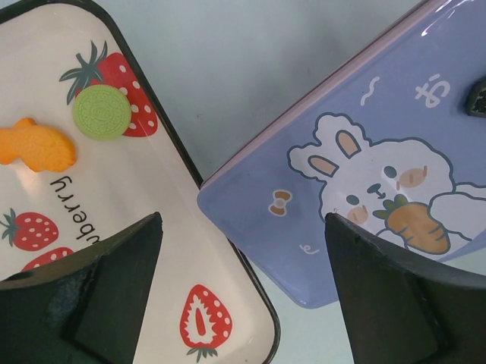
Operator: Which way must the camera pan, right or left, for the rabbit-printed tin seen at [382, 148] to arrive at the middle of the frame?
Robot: right
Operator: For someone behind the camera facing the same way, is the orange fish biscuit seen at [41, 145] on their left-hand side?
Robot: yes
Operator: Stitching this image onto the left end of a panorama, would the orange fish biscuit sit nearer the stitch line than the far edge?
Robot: no
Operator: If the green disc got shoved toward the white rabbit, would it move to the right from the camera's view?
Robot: yes
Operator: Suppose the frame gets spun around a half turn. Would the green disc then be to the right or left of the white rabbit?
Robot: right
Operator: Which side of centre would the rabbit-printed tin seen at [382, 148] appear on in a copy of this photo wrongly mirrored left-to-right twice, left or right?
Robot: right
